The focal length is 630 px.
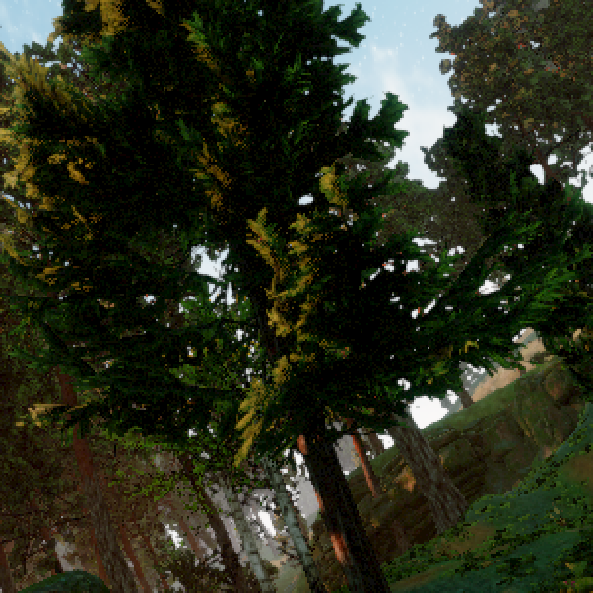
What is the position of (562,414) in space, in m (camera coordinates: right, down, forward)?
(16.00, 7.29, 39.48)

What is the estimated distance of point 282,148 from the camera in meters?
6.99

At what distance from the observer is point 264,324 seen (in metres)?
8.71

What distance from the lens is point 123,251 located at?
8.01 meters

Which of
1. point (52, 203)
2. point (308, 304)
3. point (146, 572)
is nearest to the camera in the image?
point (308, 304)

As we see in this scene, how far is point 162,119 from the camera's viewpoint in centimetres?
931

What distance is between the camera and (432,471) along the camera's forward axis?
101 ft

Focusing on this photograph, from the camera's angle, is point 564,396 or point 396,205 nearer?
point 564,396

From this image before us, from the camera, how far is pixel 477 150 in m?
25.9

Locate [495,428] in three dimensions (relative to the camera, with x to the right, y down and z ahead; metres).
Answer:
(12.91, 8.78, 42.24)

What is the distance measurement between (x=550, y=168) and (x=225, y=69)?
5518 centimetres

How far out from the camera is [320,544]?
46029mm

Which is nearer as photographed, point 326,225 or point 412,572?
point 326,225

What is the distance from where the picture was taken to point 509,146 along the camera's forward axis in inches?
2042

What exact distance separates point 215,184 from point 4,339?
34219 mm

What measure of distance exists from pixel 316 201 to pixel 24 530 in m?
36.9

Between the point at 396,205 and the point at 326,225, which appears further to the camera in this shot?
the point at 396,205

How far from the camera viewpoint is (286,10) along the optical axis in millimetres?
7442

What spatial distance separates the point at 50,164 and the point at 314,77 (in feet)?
12.9

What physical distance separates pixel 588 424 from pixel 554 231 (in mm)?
10532

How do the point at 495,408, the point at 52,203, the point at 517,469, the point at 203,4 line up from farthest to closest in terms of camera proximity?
the point at 495,408 > the point at 517,469 > the point at 52,203 > the point at 203,4

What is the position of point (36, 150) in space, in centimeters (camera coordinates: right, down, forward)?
(-366, -203, 867)

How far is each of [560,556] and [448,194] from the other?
4800 centimetres
